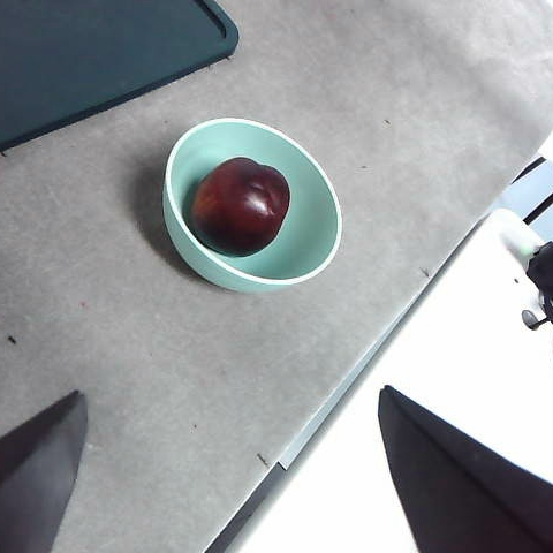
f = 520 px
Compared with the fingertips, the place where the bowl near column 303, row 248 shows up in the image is higher.
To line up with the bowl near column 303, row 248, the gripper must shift right.
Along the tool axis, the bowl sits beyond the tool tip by 23.4 cm.
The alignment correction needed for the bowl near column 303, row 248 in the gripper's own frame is 4.6 cm to the right and 3.5 cm down.
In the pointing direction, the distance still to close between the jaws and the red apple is 20.7 cm.
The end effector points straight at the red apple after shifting 0.4 cm to the right and 0.5 cm up.
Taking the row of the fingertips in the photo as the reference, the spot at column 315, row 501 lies below it.
